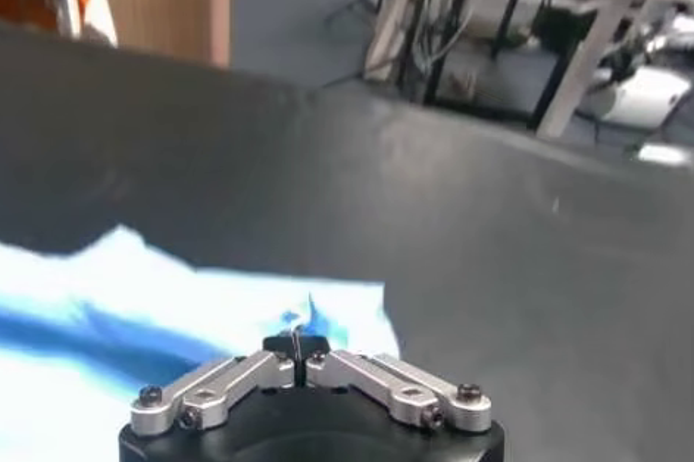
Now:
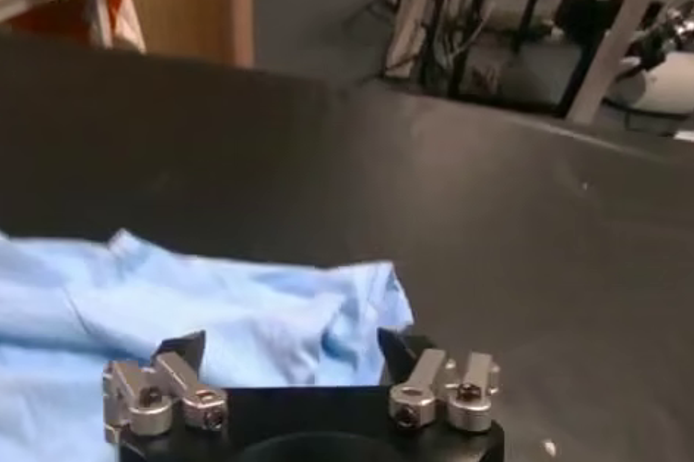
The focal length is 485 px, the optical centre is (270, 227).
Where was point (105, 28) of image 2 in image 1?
[73, 17]
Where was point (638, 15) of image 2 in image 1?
[611, 29]
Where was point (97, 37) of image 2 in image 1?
[64, 26]
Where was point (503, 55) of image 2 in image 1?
[480, 61]
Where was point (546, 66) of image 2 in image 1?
[521, 75]
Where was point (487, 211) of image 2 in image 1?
[455, 227]
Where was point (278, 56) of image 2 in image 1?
[257, 53]
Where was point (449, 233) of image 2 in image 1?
[415, 250]
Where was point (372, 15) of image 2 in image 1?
[353, 16]
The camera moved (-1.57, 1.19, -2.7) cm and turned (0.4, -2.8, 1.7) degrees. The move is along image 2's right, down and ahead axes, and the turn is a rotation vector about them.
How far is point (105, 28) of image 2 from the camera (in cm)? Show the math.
Same point in image 1: (73, 17)
Lens distortion: small
Without the rotation = (73, 17) rotated by (-0.4, 2.8, -1.7) degrees = (95, 30)
Shift in x = 95 - 105 = -10 px
Pixels from centre = 95 - 270 = -175 px
Depth = (focal length × move right - pixels from centre × move ahead) / shift = (485 × (-1.57) - (-175) × (-2.7)) / (-10) = (-761.45 - 472.5) / (-10) = -1233.95 / (-10) = 123.4 cm
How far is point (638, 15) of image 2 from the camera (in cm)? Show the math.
Same point in image 1: (611, 29)
Lens distortion: small
Without the rotation = (611, 29) rotated by (-0.4, 2.8, -1.7) degrees = (640, 15)
Shift in x = 640 - 638 = 2 px, too small to triangulate
Estimated depth ≈ 129.1 cm
